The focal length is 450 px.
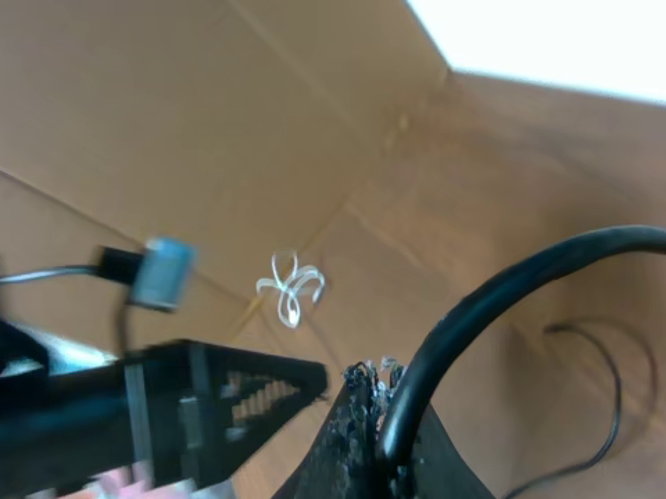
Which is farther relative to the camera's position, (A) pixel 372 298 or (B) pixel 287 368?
(A) pixel 372 298

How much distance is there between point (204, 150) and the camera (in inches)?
29.06

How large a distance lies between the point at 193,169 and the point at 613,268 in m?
0.619

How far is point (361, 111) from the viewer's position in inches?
32.44

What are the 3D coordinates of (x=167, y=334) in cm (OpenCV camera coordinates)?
(-30.2, 15.7, 85.5)

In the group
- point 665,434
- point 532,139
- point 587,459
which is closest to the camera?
point 665,434

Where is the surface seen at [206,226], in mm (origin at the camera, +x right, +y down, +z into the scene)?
(-216, -40, 795)

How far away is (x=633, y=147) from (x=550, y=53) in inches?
7.31

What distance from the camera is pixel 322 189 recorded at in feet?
2.817

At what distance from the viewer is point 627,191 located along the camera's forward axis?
0.508m

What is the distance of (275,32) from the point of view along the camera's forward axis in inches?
27.74

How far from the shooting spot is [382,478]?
0.202 ft

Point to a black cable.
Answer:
[541, 270]

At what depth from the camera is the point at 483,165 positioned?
683mm

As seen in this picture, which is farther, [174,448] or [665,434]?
[665,434]

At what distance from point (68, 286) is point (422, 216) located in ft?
1.893

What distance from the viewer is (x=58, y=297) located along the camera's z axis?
75.5cm

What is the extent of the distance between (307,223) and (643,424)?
0.628 meters
